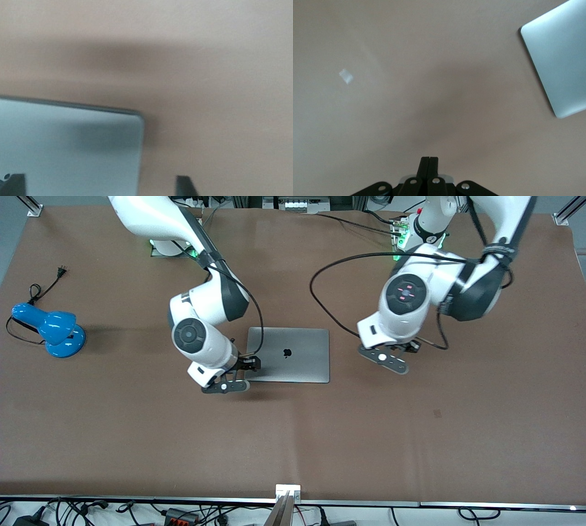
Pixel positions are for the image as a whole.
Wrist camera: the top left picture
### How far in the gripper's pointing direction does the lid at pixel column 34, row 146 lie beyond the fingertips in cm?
14.9 centimeters in the pointing direction.

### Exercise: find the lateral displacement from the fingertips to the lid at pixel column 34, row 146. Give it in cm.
8.6 centimeters left, more or less.

